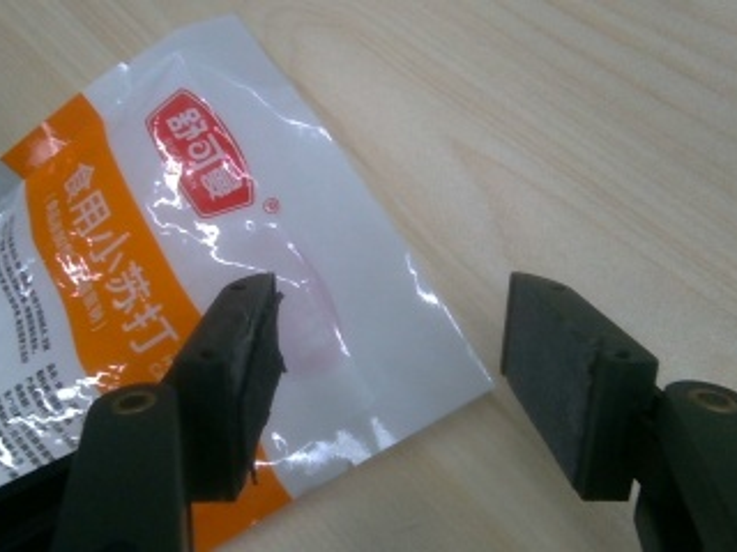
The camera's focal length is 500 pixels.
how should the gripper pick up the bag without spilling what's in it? pinch it gently by the flat edge and lift it slowly so the plastic doesn't tear.
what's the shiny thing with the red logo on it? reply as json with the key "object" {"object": "plastic packet of baking soda"}
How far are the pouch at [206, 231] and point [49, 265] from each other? 52mm
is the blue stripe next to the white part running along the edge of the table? there's no blue stripe, the one next to the white part is orange and it's on the packet rather than the table.
